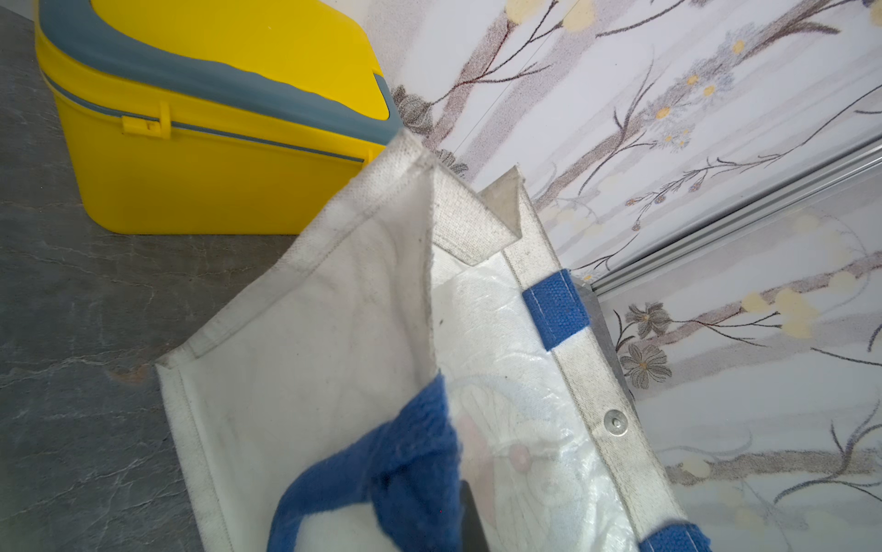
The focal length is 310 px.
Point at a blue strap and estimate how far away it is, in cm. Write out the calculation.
Pixel: (552, 300)
Opposite edges: (543, 280), (568, 337)
Span in pixels = √((568 - 543)² + (337 - 280)²) = 62 px
True span ≈ 4.1 cm
Distance = focal length · true span / span in pixels = 310 · 4.1 / 62 = 20.5 cm
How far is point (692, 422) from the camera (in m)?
0.661
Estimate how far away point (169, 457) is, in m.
0.201
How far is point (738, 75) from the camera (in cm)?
43.0
